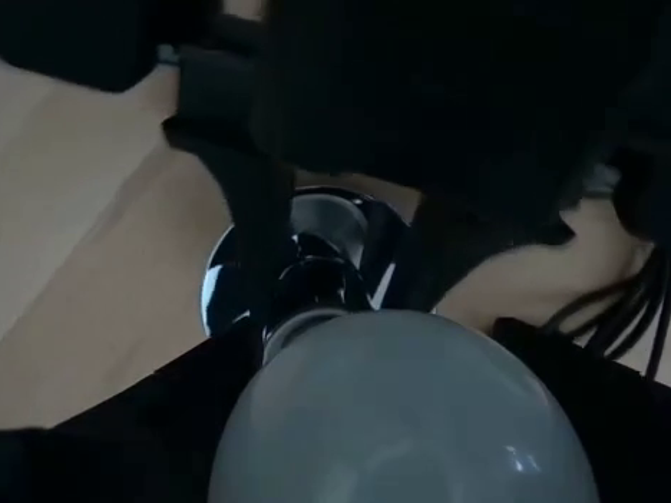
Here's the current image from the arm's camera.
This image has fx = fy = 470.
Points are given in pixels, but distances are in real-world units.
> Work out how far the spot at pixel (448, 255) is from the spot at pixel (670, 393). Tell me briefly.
Around 6.8 centimetres, point to point.
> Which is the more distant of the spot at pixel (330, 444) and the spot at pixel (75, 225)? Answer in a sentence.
It would be the spot at pixel (75, 225).
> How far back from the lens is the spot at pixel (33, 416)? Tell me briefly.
19.5 centimetres from the camera.
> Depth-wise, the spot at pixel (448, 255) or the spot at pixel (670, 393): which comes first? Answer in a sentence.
The closer one is the spot at pixel (670, 393).
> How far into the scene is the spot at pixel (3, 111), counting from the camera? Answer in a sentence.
The spot at pixel (3, 111) sits about 17.5 centimetres away.
